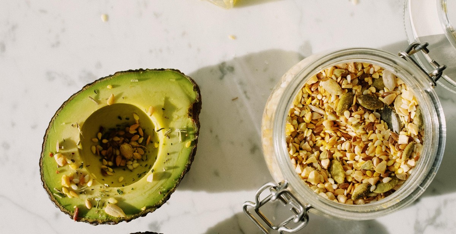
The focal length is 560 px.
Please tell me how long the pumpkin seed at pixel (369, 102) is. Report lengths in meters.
0.014 m
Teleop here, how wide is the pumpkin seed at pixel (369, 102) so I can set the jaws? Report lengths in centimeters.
0.7 cm
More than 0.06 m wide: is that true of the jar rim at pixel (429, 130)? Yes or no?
yes
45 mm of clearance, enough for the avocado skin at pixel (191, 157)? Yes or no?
no
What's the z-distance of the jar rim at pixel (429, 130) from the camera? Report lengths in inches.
11.0 in
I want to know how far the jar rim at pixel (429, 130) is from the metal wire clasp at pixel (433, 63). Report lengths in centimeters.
3.9 cm
